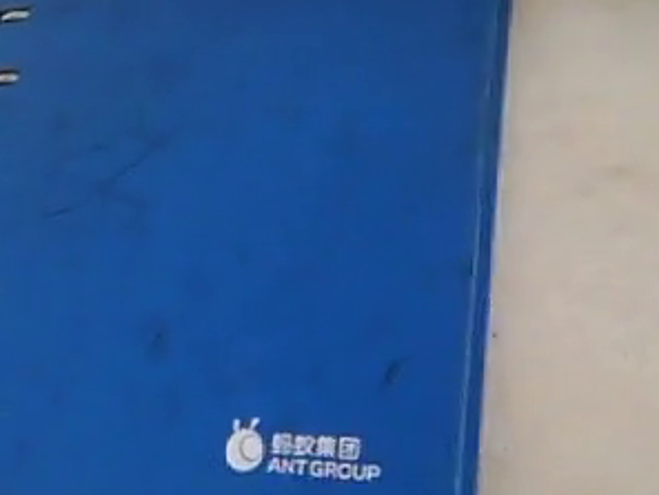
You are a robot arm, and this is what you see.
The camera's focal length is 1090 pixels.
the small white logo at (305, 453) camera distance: 234 mm
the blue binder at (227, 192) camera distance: 263 mm
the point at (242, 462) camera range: 238 mm
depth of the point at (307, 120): 261 mm
